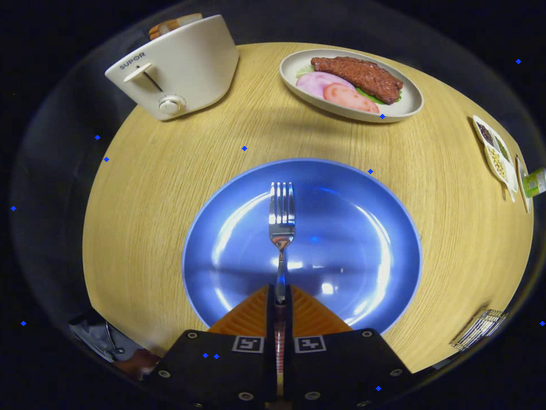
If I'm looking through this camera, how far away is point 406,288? 12 cm
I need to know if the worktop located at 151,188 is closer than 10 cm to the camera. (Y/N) N
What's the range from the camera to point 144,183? 21 cm
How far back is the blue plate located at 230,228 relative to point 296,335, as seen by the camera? 10 cm
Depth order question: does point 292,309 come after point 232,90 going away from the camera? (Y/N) N
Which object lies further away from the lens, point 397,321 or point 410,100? Point 410,100
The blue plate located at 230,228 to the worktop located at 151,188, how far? 14 cm
